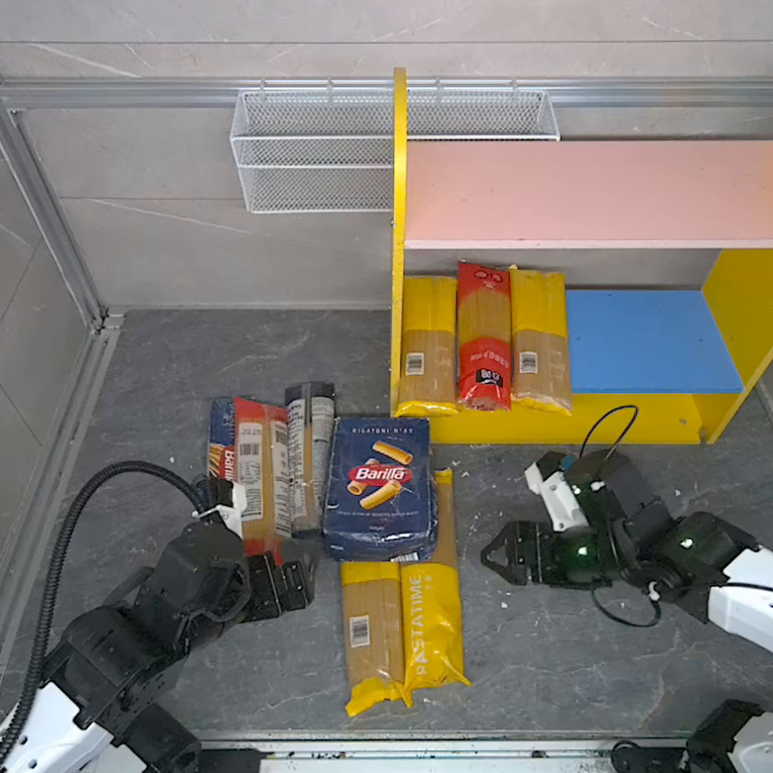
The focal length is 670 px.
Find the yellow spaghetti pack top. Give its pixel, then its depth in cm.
(428, 308), 99.7 cm
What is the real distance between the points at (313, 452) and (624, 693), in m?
0.516
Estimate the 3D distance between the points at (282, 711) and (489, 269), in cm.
68.7
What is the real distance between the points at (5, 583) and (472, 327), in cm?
76.7
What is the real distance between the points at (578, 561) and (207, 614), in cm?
36.6
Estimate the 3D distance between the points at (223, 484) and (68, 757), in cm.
26.9
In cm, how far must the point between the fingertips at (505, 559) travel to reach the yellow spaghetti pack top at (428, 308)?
38.4
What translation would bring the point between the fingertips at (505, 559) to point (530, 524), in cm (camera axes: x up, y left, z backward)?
6.3, -1.1, 8.5
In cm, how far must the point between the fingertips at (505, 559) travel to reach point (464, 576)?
12.9
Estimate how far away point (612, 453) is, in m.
0.652
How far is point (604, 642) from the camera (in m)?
0.858
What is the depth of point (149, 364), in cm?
115.6
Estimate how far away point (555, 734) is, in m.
0.798
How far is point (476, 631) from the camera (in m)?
0.863
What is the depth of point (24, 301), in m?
1.024
